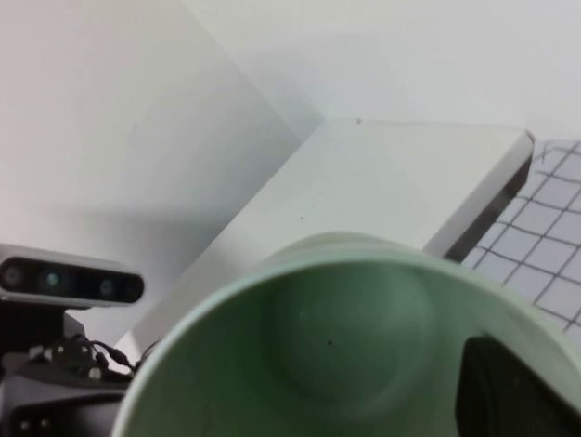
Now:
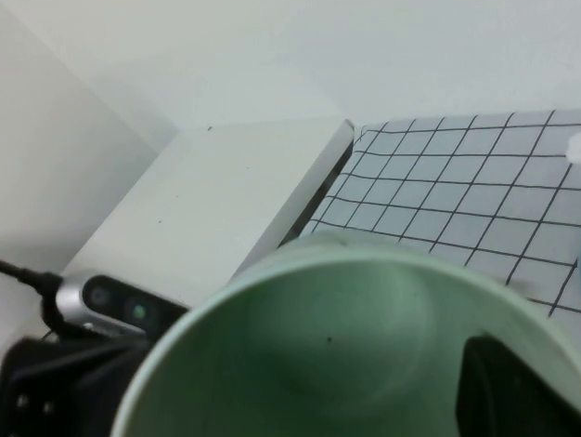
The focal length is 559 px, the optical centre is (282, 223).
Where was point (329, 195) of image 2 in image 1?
[501, 221]
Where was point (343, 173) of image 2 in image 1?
[521, 197]
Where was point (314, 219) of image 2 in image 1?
[481, 247]
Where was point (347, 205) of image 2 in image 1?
[525, 236]
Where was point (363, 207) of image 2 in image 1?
[546, 243]
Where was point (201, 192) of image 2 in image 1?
[347, 192]
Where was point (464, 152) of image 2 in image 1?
out of view
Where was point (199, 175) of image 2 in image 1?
[345, 172]
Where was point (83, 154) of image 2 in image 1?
[228, 137]
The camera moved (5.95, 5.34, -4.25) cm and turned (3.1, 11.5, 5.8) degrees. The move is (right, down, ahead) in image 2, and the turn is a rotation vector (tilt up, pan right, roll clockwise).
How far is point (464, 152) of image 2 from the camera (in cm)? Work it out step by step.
In image 1: out of view, so can't triangulate
Depth by eye ~ 64.4 cm
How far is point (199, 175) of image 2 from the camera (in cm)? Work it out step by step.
In image 1: (345, 172)
Lens distortion: small
Without the rotation = (345, 172) rotated by (-3.1, -11.5, -5.8) degrees = (229, 202)
Shift in x = 229 - 199 = 30 px
Pixels from centre = 229 - 282 = -53 px
Depth = (focal length * move right - pixels from centre * move ahead) / shift = (559 * 5.95 - (-53) * (-4.25)) / 30 = (3326.05 - 225.25) / 30 = 3100.8 / 30 = 103.4 cm
